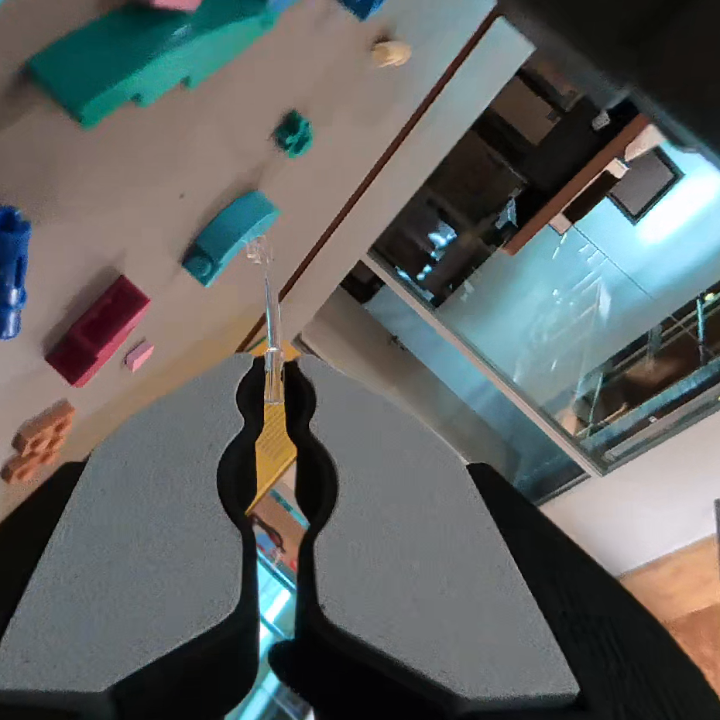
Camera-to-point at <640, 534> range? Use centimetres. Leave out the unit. 422.5
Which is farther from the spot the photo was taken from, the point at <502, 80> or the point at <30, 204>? point at <502, 80>
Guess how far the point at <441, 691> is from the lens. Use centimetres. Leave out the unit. 6.4
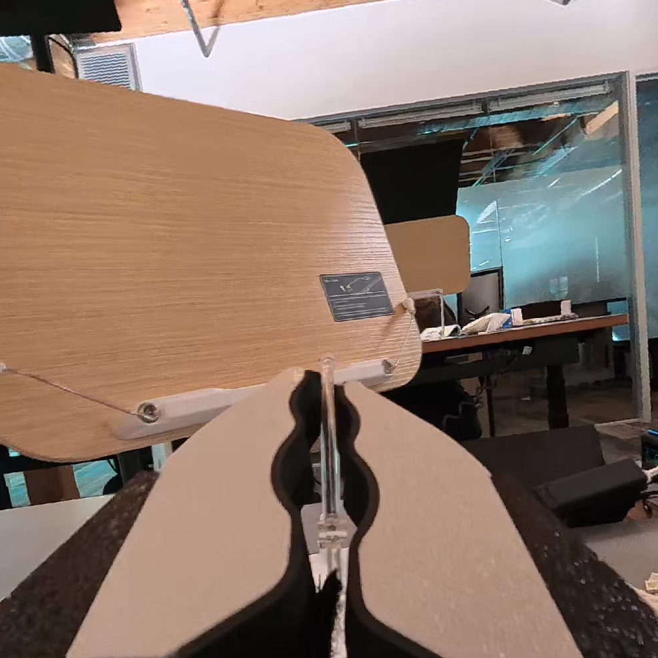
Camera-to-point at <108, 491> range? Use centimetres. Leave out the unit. 204.8
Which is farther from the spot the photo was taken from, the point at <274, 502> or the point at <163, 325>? point at <163, 325>
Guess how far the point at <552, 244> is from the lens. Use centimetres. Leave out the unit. 409.0
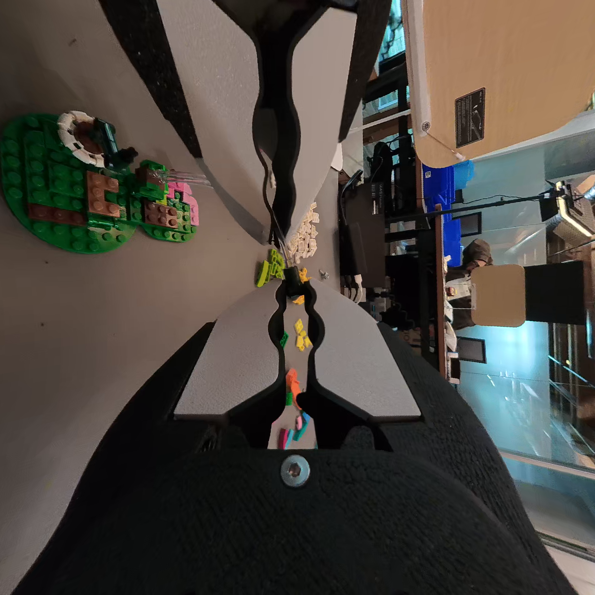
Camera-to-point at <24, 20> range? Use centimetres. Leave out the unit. 13.7
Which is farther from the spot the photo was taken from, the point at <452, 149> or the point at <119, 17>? point at <452, 149>
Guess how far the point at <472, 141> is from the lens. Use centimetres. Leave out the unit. 41.0
